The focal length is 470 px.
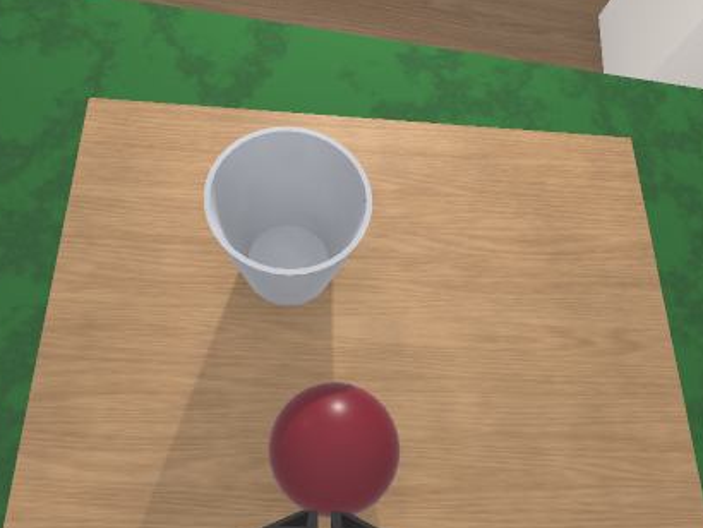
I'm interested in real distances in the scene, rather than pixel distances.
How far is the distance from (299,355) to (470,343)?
115mm

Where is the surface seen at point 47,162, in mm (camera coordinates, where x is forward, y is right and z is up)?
(330, -212, 68)

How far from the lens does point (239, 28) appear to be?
0.400m

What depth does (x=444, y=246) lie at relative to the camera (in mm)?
343

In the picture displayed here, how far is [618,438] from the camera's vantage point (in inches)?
11.91

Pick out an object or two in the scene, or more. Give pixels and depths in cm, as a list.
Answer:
- ball (333, 450): 21.1 cm
- cup (287, 210): 31.5 cm

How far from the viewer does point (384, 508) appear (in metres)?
0.266

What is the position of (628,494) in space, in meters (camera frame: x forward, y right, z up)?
(0.288, 0.173, -0.146)

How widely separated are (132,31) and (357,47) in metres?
0.176

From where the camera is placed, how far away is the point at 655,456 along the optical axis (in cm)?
30.1

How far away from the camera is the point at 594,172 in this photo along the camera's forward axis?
0.386m

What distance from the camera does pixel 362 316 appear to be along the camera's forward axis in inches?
12.34

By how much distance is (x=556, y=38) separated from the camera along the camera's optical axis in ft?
4.372
